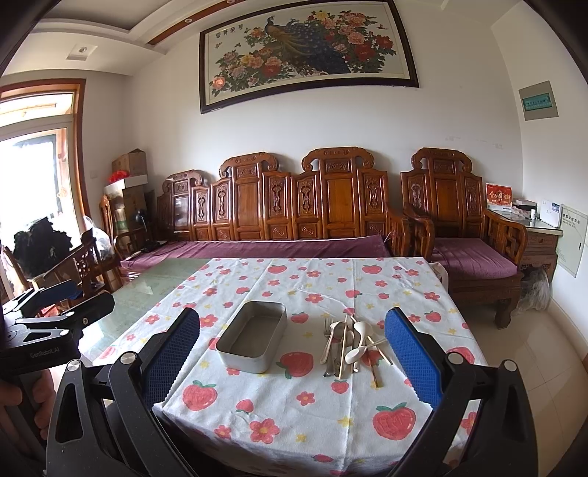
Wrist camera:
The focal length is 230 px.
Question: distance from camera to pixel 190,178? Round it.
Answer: 6 feet

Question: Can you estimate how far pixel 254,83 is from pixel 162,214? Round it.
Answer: 5 feet

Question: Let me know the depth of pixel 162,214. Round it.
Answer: 7 feet

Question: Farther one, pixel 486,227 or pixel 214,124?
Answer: pixel 214,124

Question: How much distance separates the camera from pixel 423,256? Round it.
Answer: 3 feet

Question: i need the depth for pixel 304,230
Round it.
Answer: 5 feet

